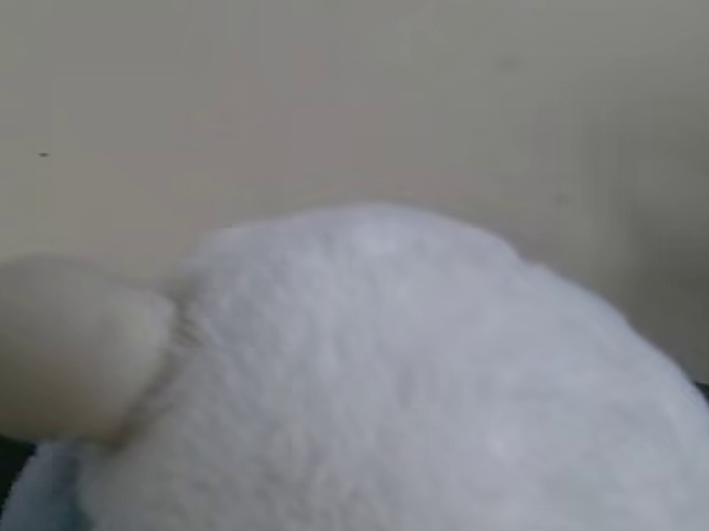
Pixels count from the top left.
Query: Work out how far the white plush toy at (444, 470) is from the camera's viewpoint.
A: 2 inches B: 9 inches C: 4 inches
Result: A: 2 inches
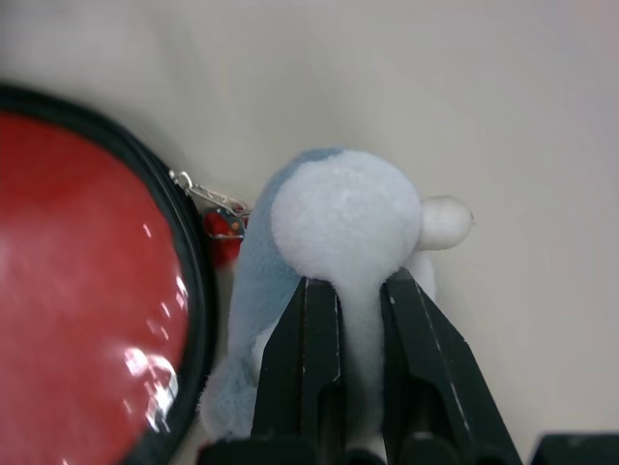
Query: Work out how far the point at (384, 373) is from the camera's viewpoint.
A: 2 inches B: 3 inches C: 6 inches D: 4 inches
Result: B: 3 inches
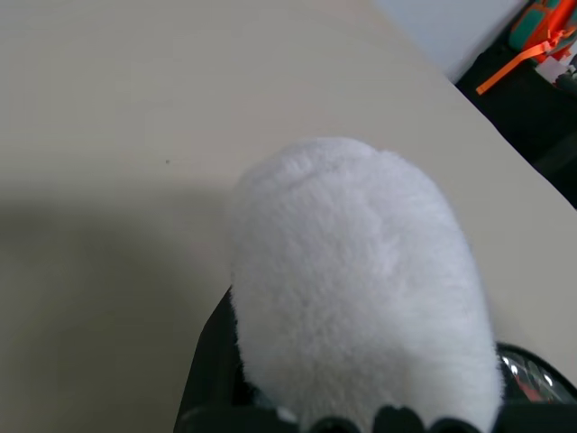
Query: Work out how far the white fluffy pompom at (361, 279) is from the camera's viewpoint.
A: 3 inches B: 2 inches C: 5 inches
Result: A: 3 inches
